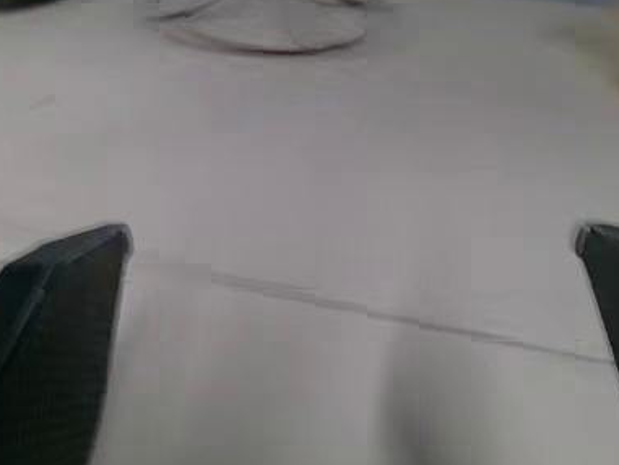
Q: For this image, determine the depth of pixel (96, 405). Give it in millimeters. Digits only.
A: 83
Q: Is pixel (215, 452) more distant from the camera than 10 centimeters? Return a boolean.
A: True
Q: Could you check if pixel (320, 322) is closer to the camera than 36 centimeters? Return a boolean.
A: True
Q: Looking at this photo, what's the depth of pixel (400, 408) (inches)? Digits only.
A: 7.0
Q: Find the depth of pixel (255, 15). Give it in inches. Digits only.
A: 17.9
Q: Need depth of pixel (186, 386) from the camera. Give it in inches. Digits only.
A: 6.7
